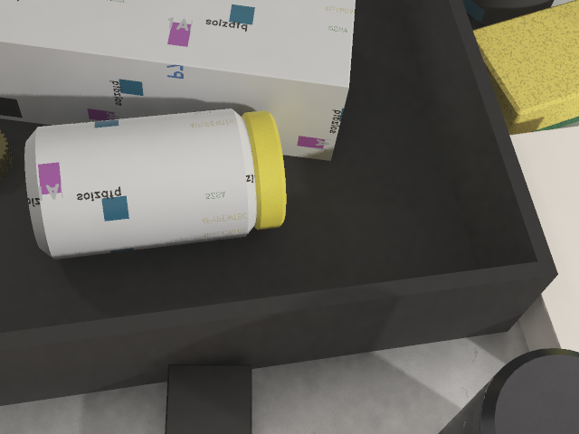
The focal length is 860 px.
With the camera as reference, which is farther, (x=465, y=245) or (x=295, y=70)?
(x=465, y=245)

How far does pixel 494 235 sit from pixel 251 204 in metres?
0.127

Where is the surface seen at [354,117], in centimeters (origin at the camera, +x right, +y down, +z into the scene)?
(3.9, -6.0, 51.6)

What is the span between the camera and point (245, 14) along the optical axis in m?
0.452

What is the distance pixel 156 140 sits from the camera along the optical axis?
0.417 meters

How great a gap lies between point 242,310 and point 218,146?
0.289 feet

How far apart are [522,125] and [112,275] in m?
0.249

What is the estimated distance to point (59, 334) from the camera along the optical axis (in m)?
0.362

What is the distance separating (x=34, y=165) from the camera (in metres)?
0.405

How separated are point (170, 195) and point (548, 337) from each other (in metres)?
0.202

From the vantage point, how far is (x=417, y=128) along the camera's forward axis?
516 millimetres

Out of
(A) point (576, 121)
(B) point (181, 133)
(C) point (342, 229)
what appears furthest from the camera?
(A) point (576, 121)

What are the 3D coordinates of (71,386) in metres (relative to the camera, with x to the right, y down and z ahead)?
(-0.105, 0.081, 0.413)

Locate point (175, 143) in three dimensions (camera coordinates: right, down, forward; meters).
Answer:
(-0.055, -0.036, 0.417)

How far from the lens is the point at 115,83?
45.3 cm

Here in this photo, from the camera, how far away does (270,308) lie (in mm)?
376

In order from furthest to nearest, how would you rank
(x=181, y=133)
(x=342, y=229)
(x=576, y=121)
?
(x=576, y=121) → (x=342, y=229) → (x=181, y=133)

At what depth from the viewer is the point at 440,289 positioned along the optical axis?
0.387 m

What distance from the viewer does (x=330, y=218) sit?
482 millimetres

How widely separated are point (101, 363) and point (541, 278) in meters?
0.206

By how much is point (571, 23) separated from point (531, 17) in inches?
0.98

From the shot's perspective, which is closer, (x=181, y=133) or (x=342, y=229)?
(x=181, y=133)
